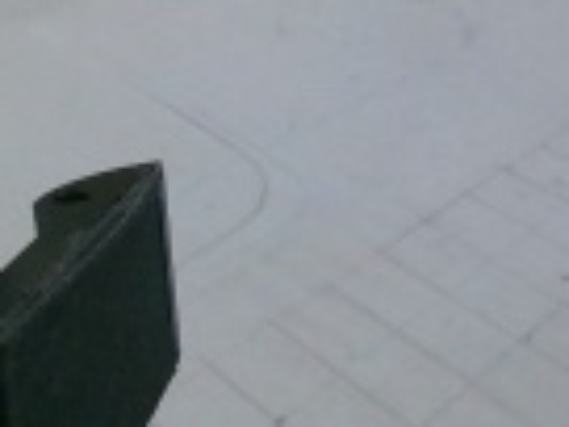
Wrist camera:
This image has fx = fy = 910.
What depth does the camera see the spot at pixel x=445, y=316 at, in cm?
approximately 23.2 centimetres
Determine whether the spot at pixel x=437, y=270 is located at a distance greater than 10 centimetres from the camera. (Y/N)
Y
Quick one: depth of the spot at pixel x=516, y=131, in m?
approximately 0.300 metres
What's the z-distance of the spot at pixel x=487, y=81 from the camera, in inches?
approximately 12.9 inches
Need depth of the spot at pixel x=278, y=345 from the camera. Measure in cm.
approximately 22.6 centimetres
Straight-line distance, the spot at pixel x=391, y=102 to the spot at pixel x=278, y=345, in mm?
approximately 121 millimetres
